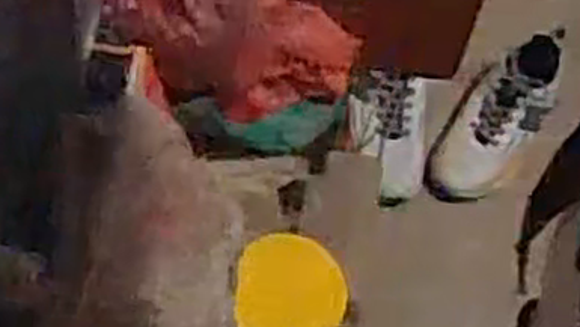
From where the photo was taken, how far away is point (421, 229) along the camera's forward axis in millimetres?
1417

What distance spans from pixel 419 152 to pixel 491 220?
12.4 centimetres

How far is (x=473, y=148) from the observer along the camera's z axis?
1.440 m

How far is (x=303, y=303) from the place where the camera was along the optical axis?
36.58 inches

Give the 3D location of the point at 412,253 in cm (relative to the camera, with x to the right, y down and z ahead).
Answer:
(15.4, 11.4, 141.1)

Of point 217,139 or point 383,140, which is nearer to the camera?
point 217,139

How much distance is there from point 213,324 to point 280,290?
5.23 inches

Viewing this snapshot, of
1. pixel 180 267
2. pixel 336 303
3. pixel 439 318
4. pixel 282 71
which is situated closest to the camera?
pixel 180 267

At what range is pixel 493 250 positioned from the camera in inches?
55.95

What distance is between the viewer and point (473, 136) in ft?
4.730

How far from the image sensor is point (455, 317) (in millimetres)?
1396

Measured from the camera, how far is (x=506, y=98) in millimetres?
1443

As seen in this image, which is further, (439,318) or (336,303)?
(439,318)

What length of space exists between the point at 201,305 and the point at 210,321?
0.014 m

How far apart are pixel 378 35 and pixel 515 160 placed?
61.1 centimetres

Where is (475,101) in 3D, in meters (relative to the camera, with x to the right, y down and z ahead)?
(0.239, -0.080, 1.443)

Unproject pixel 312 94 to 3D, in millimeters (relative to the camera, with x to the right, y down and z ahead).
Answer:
(18, -57, 898)

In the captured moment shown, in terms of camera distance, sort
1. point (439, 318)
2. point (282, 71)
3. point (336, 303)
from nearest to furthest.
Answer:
point (282, 71) < point (336, 303) < point (439, 318)

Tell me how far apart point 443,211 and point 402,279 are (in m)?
0.103

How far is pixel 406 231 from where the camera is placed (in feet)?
4.645

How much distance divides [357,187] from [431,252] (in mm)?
123

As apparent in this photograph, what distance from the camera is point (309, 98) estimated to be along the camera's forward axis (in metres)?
0.898

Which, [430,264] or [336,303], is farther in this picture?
[430,264]
